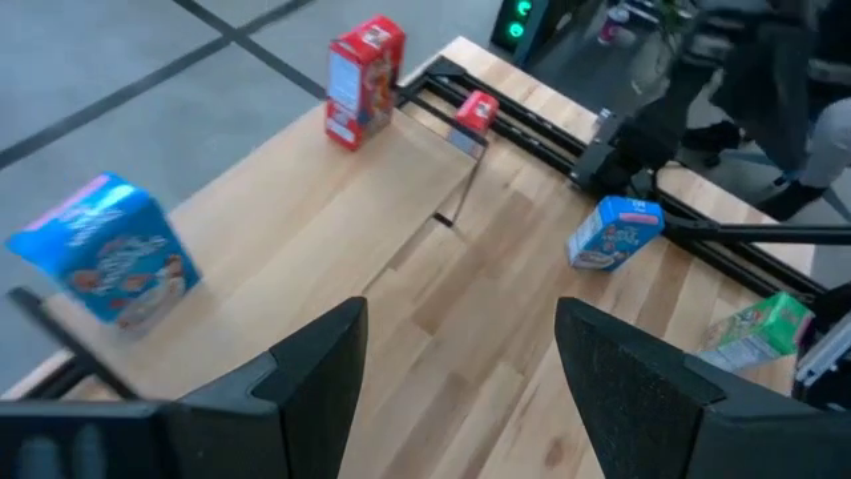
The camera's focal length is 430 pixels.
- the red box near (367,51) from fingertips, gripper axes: 0.068 meters to the left, 0.087 meters up, 0.341 meters forward
